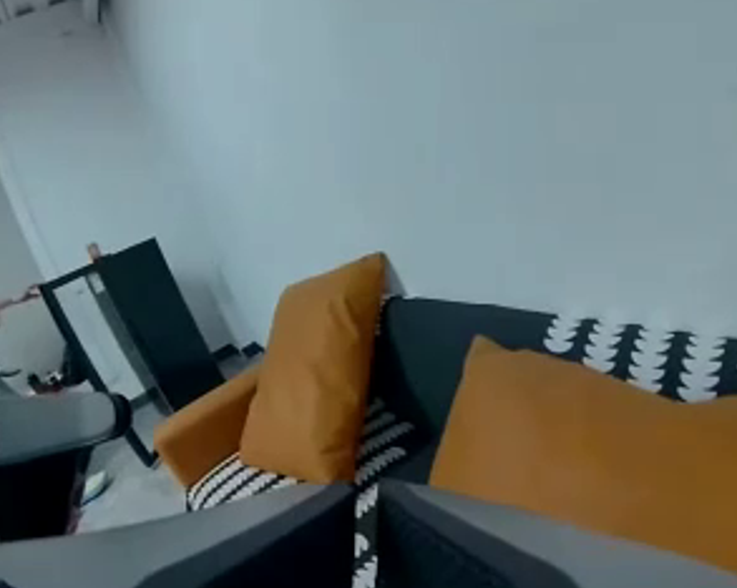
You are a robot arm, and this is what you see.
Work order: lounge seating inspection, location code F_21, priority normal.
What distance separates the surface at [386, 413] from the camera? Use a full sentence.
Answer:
In this image, the depth of the surface at [386, 413] is roughly 95.9cm.
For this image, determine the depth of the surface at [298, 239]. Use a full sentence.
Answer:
Along the camera's viewing axis, the surface at [298, 239] is 123.4cm out.
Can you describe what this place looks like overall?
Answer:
The view is tilted and shows a sofa with orange cushions and a black-and-white patterned cover against a pale, bare wall. A dark framed piece of furniture stands on the floor to the left, and grey and black gripper parts fill the bottom edge.
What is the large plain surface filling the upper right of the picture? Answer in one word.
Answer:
Wall
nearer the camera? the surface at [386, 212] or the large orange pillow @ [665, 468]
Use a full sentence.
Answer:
When the surface at [386, 212] and the large orange pillow @ [665, 468] are compared by distance to the camera, the closer is the large orange pillow @ [665, 468].
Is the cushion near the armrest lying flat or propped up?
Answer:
It is propped up, leaning against the back of the sofa.
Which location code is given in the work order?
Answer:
F_21
